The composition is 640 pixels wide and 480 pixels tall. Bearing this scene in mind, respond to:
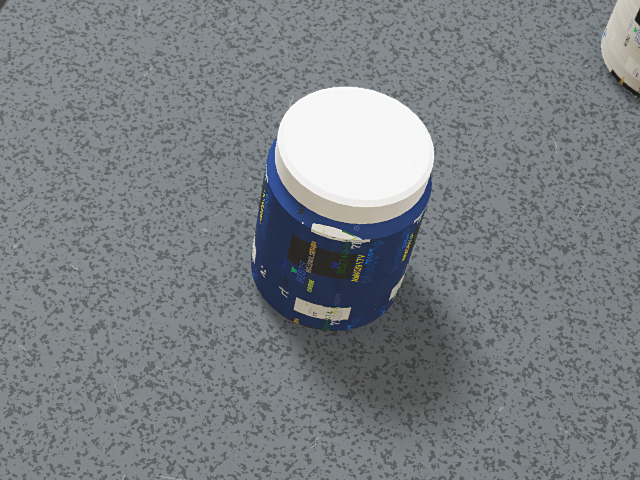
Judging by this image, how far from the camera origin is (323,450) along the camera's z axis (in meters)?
0.556

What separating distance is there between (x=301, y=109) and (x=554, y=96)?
8.25 inches

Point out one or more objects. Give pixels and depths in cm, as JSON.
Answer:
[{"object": "jar", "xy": [341, 207], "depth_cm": 52.1}]

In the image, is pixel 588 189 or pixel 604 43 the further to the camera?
pixel 604 43

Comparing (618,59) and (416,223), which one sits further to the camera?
(618,59)

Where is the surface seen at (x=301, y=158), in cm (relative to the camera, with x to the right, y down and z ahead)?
(-0.7, -3.3, 52.8)

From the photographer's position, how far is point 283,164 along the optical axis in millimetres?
529

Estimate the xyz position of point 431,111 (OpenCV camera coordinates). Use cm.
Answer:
(5.8, -6.7, 68.4)

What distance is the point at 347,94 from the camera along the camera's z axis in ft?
1.813

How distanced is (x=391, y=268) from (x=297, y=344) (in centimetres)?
5.9

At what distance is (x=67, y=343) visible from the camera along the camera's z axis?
1.871 feet

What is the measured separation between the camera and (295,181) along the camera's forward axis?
525mm

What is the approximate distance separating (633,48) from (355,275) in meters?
0.233

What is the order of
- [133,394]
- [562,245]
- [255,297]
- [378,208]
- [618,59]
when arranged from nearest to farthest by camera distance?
[378,208]
[133,394]
[255,297]
[562,245]
[618,59]

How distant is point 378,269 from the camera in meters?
0.555

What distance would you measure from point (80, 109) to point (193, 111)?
56 millimetres

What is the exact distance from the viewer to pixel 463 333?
602 millimetres

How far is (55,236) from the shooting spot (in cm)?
60.3
